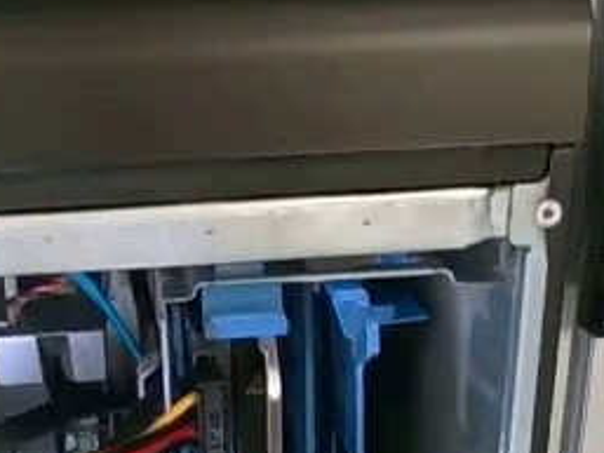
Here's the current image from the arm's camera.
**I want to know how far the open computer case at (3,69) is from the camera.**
roughly 15.2 cm

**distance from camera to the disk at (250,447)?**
roughly 19.6 cm

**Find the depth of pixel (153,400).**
roughly 21.3 cm

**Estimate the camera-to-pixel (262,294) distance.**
roughly 18.4 cm

